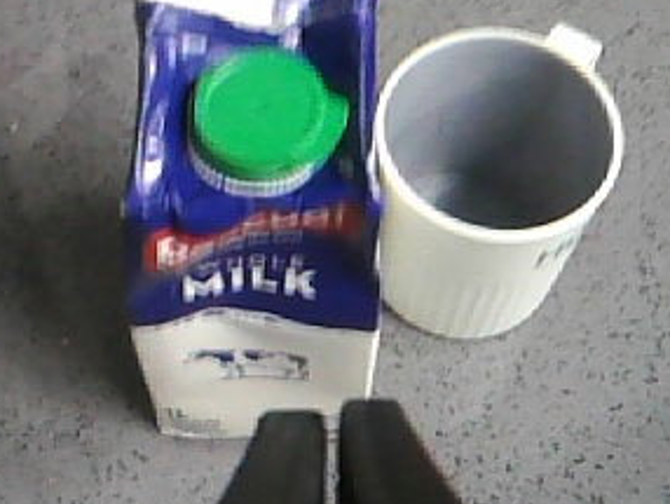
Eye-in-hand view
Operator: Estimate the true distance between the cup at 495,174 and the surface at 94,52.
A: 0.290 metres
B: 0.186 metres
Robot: B: 0.186 metres
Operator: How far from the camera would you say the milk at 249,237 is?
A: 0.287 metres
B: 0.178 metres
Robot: A: 0.287 metres
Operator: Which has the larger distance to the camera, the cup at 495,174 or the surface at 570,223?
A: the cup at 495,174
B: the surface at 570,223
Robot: A: the cup at 495,174
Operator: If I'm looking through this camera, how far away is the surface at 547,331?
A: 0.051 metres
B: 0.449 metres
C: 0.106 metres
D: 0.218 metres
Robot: B: 0.449 metres
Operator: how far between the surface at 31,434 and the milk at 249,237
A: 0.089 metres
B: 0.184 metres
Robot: B: 0.184 metres
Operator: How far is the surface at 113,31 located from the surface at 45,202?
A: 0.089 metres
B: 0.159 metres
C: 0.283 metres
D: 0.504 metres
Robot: A: 0.089 metres
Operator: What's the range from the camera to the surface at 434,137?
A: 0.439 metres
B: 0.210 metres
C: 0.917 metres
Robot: A: 0.439 metres
